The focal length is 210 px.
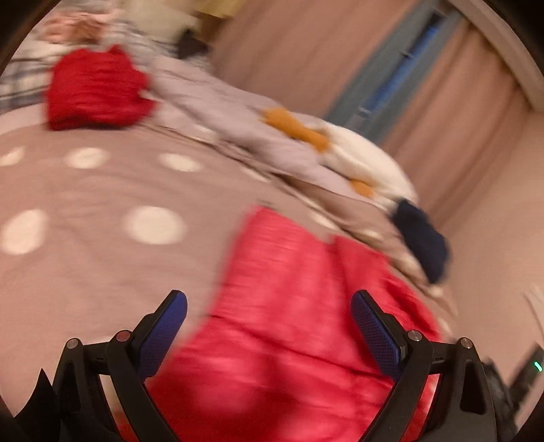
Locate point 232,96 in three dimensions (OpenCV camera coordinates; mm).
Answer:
(-172, -609, 775)

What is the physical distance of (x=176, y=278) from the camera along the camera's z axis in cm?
18.9

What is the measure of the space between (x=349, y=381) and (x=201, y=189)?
1.063ft

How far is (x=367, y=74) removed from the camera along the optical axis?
0.83 m

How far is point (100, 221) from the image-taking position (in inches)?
6.84

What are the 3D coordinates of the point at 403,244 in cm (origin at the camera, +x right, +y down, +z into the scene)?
(37.9, 3.1, 51.6)

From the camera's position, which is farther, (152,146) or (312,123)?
(312,123)

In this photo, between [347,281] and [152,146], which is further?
[152,146]

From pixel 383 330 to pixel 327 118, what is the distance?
1.24 metres

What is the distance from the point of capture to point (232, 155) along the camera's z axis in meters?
0.45

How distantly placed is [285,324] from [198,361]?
0.283 feet

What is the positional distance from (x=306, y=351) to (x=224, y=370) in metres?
0.08

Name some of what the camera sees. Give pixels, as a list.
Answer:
- folded dark red jacket [95, 92]

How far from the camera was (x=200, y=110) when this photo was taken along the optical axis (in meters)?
0.51

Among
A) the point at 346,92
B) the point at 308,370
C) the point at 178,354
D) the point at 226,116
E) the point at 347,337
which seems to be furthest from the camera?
the point at 346,92

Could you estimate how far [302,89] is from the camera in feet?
3.33

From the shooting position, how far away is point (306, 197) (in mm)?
477

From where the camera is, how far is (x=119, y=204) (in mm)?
204
